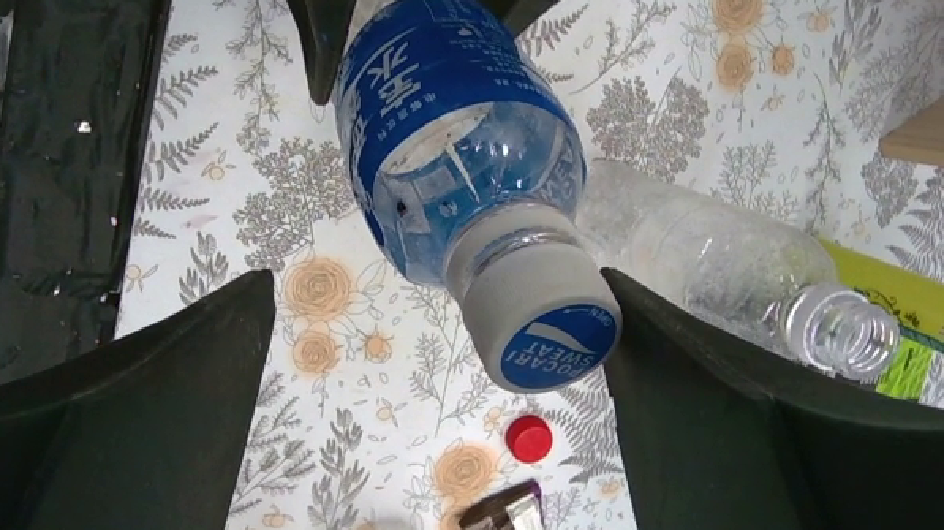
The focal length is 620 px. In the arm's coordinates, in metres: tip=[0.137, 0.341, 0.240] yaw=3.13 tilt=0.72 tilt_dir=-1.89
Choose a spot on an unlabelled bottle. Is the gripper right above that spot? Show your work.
Unlabelled bottle: at (723, 269)
Spot straight below the gripper: (432, 282)
Error right in the picture: about 0.141 m
Error up in the picture: about -0.028 m, ignoring height (the point only appears above the landing spot because of the viewpoint)
Picture right, in the arm's axes = (cos(yaw), sin(yaw)) = (cos(3.13), sin(3.13)) = (-1.000, 0.012)
Picture up, in the arm's axes = (-sin(yaw), cos(yaw)) = (-0.012, -1.000)
Move = error right * picture right + error up * picture up = 0.141 * (-1.000, 0.012) + (-0.028) * (-0.012, -1.000) = (-0.141, 0.030) m
New position = tip + move = (0.137, 0.341) + (-0.141, 0.030) = (-0.004, 0.371) m
Distance to move = sqrt((-0.141)^2 + 0.030^2) = 0.144 m
Lined up (within 0.02 m)? 0.144 >= 0.02, so no
